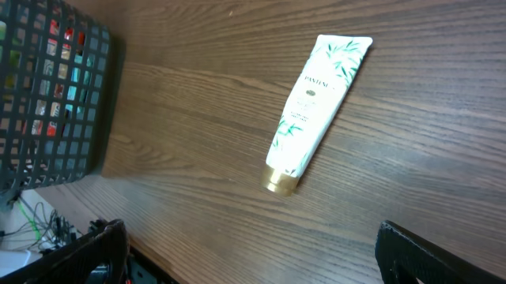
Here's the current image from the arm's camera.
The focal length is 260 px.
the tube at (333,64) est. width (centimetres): 6.2
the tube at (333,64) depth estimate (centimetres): 31.3
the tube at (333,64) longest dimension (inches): 8.5
